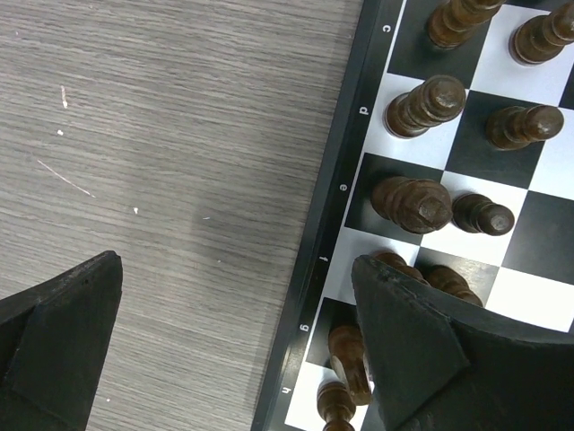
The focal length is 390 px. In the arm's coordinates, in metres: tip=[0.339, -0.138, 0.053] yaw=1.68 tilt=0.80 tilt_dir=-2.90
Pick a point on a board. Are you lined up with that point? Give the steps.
Board: pixel (539, 273)
Spot straight below the gripper: (247, 248)
Gap right in the picture ≈ 0.118 m
Gap up in the picture ≈ -0.005 m
Picture right, in the arm's axes = (cos(yaw), sin(yaw)) = (cos(1.68), sin(1.68)) = (-0.109, 0.994)
Picture up, in the arm's axes = (-sin(yaw), cos(yaw)) = (-0.994, -0.109)
Move = gap right × picture right + gap up × picture up = 0.118 × (-0.109, 0.994) + (-0.005) × (-0.994, -0.109) = (-0.008, 0.118) m
New position = tip + move = (0.339, -0.138) + (-0.008, 0.118) = (0.331, -0.020) m
Distance to move = √((-0.008)² + 0.118²) = 0.118 m
Lined up (within 0.02 m)? 0.118 ≥ 0.02, so no
